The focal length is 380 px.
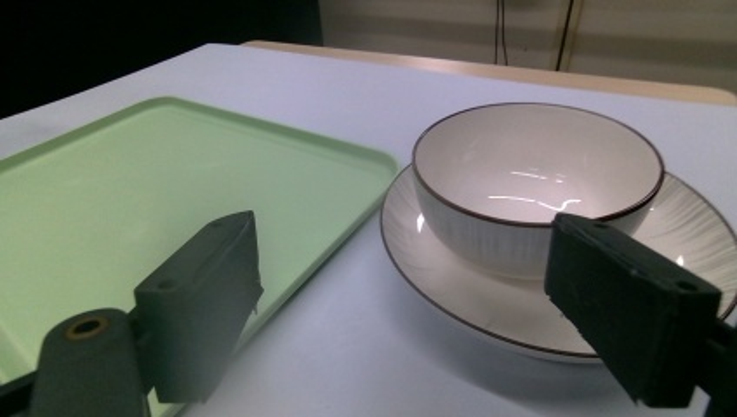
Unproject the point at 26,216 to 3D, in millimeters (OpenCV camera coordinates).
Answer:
(-291, 7, 320)

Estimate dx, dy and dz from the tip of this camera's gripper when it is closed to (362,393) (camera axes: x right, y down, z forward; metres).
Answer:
(-0.011, 0.081, 0.066)

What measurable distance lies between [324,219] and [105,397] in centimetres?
23.0

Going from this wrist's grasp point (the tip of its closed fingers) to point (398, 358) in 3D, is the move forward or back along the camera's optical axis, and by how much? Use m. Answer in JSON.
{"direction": "forward", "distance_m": 0.077}

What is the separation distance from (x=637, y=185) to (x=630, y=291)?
0.139 metres

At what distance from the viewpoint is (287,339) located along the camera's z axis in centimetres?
20.4

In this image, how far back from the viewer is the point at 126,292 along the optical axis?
0.241 metres

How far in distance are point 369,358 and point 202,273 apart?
0.141 m

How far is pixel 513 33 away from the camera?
1.449m

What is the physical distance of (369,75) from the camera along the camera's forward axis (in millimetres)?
503

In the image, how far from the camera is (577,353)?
0.502ft

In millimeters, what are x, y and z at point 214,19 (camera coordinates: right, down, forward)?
(-487, -599, 1194)

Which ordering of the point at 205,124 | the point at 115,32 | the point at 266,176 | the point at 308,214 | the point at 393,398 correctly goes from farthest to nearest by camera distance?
the point at 115,32
the point at 205,124
the point at 266,176
the point at 308,214
the point at 393,398

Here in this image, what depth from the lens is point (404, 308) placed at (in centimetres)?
21.2

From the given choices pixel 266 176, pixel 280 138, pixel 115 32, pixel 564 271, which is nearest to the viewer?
pixel 564 271

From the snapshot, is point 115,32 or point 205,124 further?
point 115,32

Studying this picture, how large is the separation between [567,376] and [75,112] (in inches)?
24.58

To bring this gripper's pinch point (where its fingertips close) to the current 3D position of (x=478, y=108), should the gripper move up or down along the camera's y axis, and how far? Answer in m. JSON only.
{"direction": "up", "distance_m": 0.068}

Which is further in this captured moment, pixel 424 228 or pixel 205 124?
pixel 205 124

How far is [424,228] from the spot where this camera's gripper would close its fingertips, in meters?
0.136

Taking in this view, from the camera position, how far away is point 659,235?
0.711ft

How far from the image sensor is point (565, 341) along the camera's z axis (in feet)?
0.577

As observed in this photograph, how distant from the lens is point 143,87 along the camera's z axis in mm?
552

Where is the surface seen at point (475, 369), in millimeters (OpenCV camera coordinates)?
(52, 78, 181)

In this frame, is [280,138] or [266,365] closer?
[266,365]

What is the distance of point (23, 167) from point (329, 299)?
1.265 ft

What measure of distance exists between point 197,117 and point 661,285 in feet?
1.533
